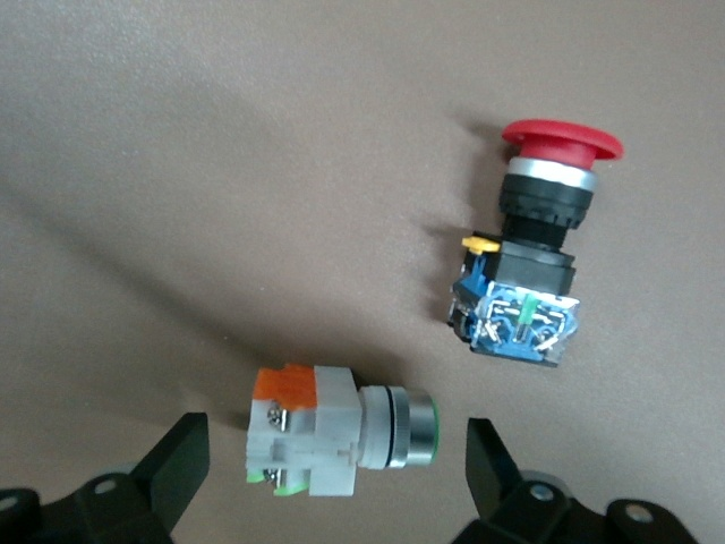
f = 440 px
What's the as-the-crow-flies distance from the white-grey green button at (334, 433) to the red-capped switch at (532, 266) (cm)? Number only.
8.1
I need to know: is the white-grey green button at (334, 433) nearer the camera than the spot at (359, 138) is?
yes
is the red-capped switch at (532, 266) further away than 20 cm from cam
no
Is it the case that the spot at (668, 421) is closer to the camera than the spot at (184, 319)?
no
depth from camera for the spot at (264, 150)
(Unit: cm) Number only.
15.1
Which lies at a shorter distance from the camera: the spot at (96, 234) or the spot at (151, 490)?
spot at (151, 490)
